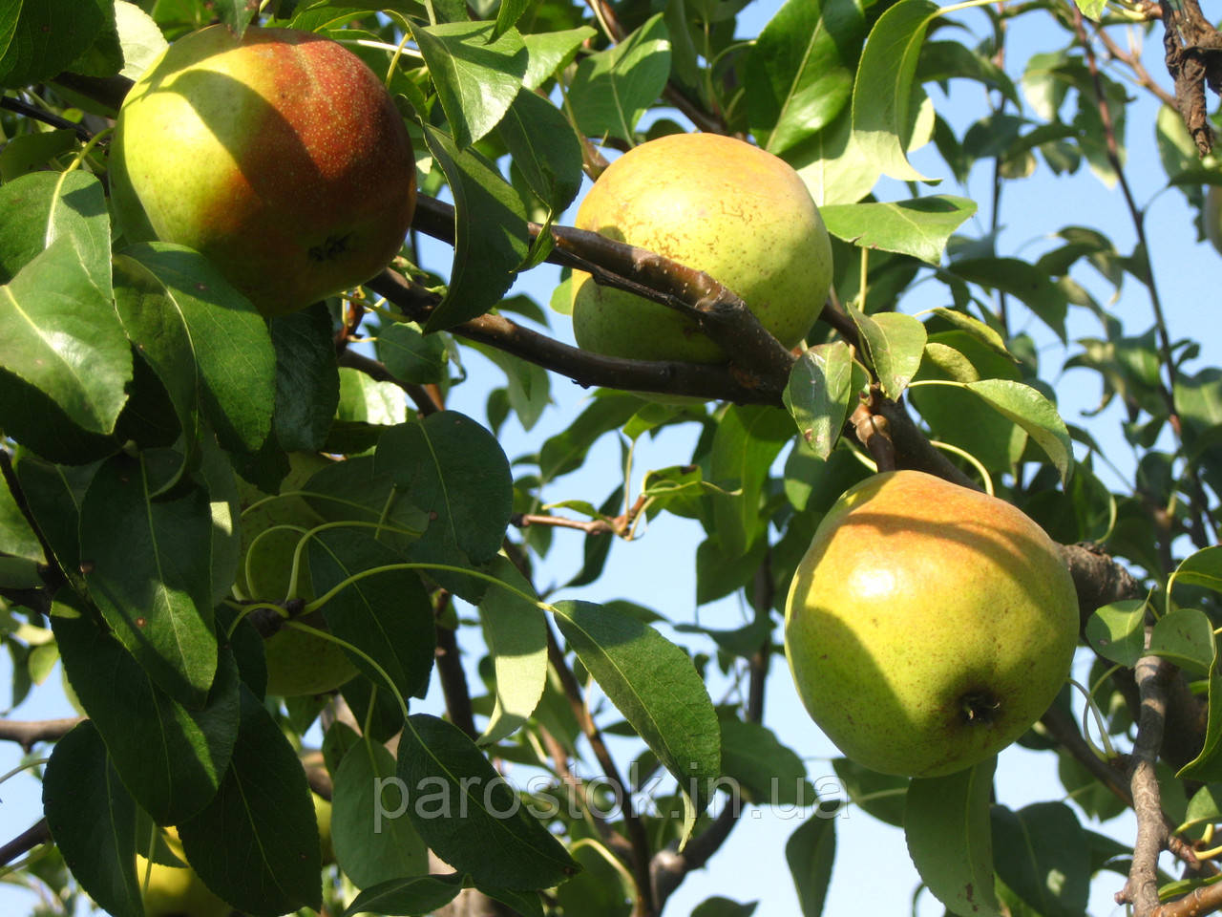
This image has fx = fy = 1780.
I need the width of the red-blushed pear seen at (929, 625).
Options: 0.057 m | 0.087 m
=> 0.087 m
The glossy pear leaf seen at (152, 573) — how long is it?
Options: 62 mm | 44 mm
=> 62 mm
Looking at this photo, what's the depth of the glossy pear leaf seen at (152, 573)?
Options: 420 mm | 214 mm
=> 420 mm
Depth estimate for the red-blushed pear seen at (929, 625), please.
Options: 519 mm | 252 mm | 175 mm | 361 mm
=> 519 mm
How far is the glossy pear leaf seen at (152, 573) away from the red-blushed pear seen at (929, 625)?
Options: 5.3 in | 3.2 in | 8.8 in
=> 8.8 in
